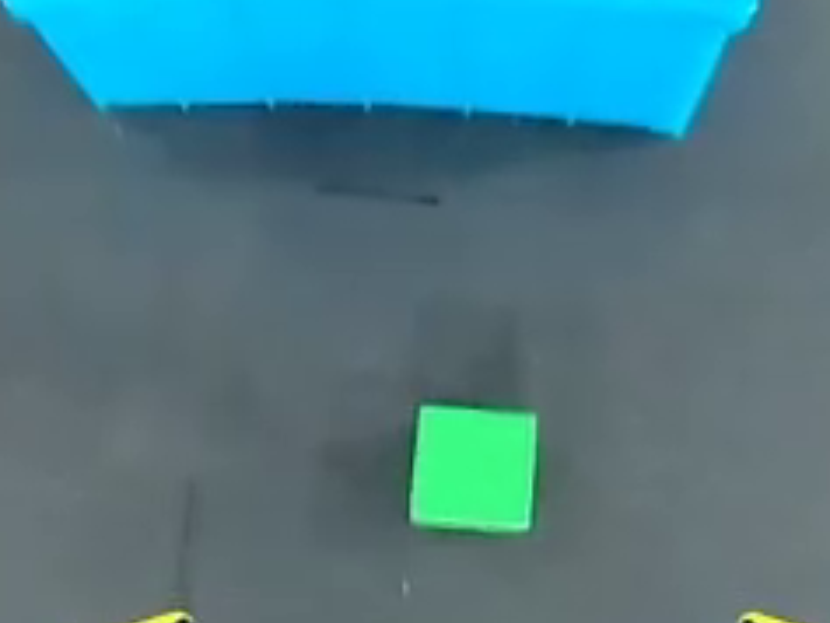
(1) Could you tell me whether the green cube at (x=474, y=453) would fit into a gap 0.013 m wide? (Y/N)
Solution: N
(2) How far from the camera would you say the green cube at (x=474, y=453) is? Round it.
Solution: 0.18 m
